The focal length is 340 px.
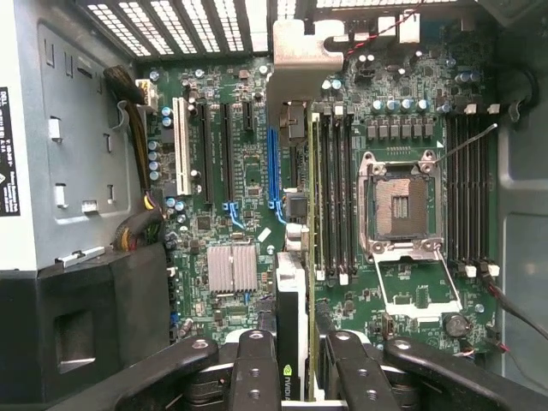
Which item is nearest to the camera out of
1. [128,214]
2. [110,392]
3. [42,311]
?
[110,392]

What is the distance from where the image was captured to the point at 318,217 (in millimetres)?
311

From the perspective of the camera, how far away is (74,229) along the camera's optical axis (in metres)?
0.208

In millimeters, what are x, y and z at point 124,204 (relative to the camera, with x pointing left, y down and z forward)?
(123, -5, 278)

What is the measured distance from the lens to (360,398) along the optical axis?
0.072 meters

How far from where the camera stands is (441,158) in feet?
0.976

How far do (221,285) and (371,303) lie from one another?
142mm

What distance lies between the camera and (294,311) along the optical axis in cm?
12.3

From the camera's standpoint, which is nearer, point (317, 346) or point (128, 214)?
point (317, 346)

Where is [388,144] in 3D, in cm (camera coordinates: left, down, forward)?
(-10.6, -6.0, 30.9)

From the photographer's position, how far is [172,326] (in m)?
0.319

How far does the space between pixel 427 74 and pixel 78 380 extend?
35.2 centimetres

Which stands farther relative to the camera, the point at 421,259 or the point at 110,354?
the point at 421,259

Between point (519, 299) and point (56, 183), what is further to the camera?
point (519, 299)

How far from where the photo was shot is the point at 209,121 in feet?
1.006

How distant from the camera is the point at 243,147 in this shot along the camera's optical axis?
311mm

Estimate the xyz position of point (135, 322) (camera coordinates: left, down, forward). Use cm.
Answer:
(9.4, 7.7, 22.8)

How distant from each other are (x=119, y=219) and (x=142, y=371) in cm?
20.6

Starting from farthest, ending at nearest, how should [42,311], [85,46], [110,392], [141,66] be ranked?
1. [141,66]
2. [85,46]
3. [42,311]
4. [110,392]

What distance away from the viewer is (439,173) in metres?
0.309

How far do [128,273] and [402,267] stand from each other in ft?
0.777

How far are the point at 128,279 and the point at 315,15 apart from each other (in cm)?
24.8

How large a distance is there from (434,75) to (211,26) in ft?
0.663
